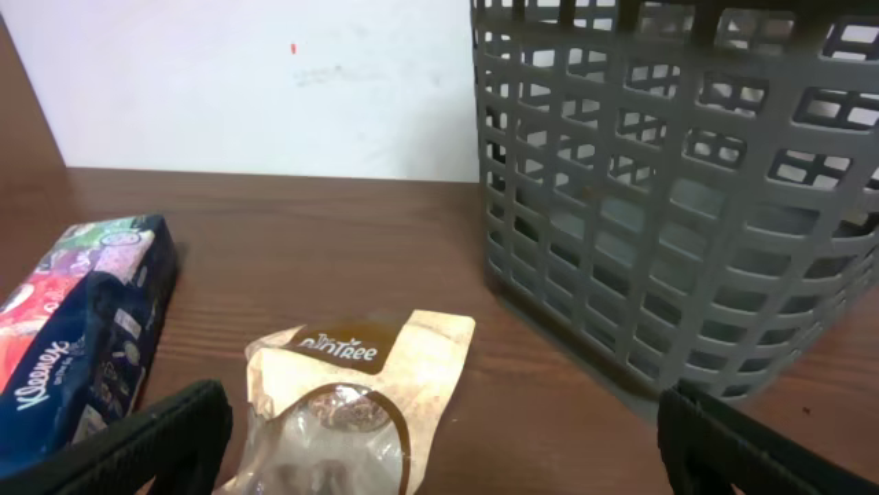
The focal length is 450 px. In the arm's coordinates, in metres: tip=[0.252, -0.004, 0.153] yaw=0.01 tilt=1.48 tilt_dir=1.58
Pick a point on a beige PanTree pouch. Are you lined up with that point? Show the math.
Beige PanTree pouch: pixel (352, 378)
Going straight down, the gripper lands: below the picture
Error right in the picture ≈ -0.048 m
Error up in the picture ≈ 0.117 m
Picture right, in the arm's axes = (cos(yaw), sin(yaw)) = (cos(0.01), sin(0.01)) = (1.000, 0.010)
Picture up, in the arm's axes = (-sin(yaw), cos(yaw)) = (-0.010, 1.000)
Move = error right · picture right + error up · picture up = -0.048 · (1.000, 0.010) + 0.117 · (-0.010, 1.000) = (-0.049, 0.117) m
Goal = tip + move = (0.252, -0.004) + (-0.049, 0.117) = (0.203, 0.113) m
Distance to move = √((-0.049)² + 0.117²) = 0.127 m
Lined up (within 0.02 m)? 0.127 ≥ 0.02, so no
